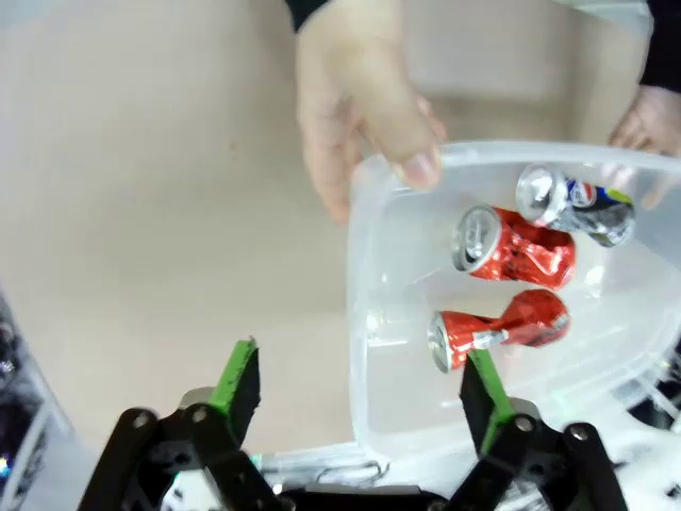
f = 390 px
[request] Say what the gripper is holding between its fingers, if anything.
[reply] Nothing between its fingers
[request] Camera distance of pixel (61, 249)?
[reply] 34.2 centimetres
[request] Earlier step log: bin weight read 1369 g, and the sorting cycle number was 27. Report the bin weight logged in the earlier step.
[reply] 1369 g
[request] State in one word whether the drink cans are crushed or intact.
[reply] Crushed
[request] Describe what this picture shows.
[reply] A person's hands hold a clear plastic tub with three crushed drink cans in it, above a pale surface, with black and green gripper fingers in the foreground.
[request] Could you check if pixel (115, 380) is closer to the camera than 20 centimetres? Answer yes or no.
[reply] no
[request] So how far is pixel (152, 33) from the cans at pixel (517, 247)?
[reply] 35.8 centimetres
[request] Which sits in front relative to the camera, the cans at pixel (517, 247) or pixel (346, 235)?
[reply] the cans at pixel (517, 247)
